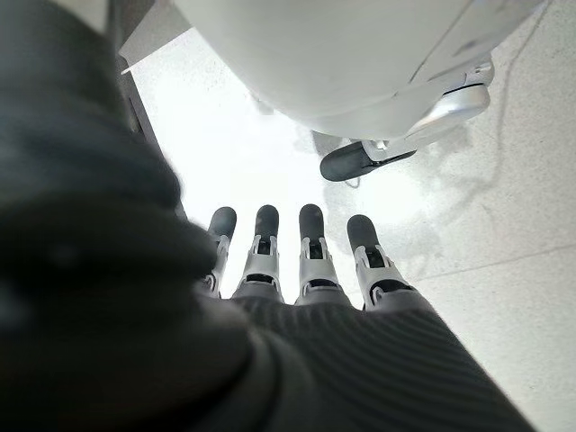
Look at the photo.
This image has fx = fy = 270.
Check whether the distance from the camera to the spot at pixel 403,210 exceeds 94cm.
no
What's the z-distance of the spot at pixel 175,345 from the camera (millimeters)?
52
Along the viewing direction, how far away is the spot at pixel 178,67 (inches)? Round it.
24
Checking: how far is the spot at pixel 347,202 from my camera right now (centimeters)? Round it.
54
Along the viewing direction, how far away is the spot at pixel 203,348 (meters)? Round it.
0.05
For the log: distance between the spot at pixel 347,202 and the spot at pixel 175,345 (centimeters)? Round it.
53
